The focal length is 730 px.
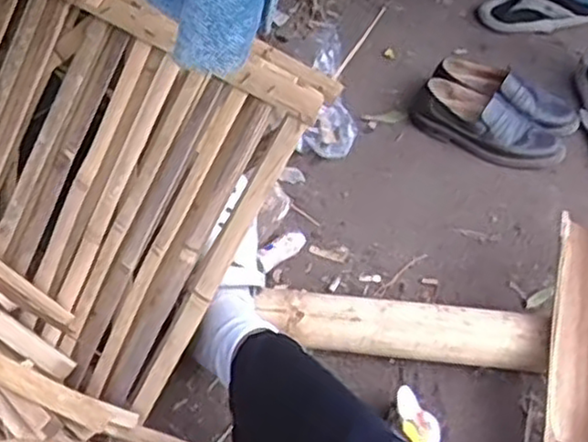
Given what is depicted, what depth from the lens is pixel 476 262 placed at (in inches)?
47.45

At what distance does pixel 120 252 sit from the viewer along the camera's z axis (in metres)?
0.843

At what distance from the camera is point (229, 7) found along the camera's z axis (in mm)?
257

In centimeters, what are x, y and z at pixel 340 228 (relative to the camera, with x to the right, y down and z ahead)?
(7.4, 1.2, 120.4)

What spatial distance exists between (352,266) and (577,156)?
1.699 ft

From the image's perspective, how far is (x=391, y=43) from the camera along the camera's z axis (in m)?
1.546

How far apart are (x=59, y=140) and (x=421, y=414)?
1.858 ft

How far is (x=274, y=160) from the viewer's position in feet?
2.578

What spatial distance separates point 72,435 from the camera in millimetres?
829

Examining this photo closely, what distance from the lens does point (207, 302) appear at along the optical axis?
808 mm

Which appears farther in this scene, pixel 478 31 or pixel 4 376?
pixel 478 31

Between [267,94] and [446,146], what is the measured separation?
0.654m

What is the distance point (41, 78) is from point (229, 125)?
26.5 cm

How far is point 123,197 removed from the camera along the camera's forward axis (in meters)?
0.835

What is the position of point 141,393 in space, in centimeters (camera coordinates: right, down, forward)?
(-17.9, 20.0, 85.1)

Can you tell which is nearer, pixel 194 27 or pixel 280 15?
pixel 194 27

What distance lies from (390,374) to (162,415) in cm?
31.3

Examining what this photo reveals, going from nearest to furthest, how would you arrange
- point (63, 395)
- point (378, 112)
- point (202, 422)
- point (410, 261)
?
point (63, 395)
point (202, 422)
point (410, 261)
point (378, 112)

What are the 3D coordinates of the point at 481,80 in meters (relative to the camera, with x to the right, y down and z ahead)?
(0.353, -0.266, 1.394)

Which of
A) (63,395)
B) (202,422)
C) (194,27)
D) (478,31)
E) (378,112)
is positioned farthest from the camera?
(478,31)

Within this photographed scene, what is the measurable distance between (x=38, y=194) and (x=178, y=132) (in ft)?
0.664

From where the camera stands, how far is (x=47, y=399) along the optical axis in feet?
2.674

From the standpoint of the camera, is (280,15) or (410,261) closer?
(410,261)
